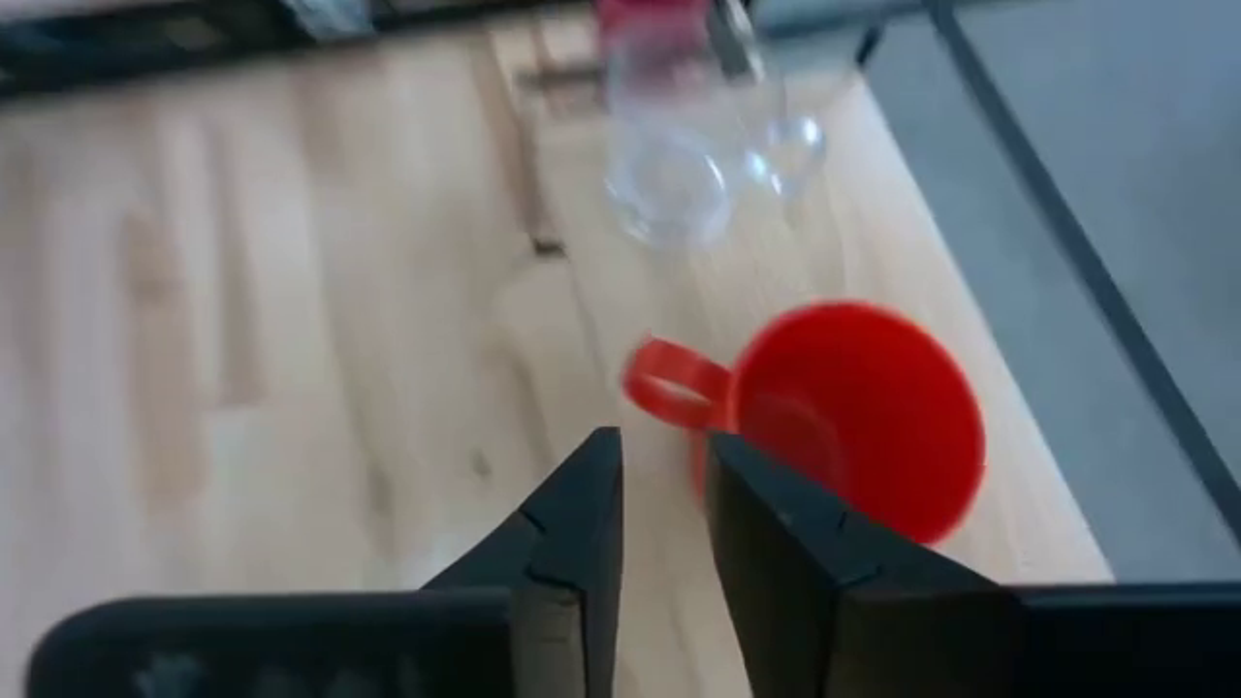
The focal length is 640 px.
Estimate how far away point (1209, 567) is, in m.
1.309
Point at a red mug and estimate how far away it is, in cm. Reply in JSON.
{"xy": [846, 396], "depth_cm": 25.9}
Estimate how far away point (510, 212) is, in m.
0.488
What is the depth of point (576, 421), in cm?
43.9
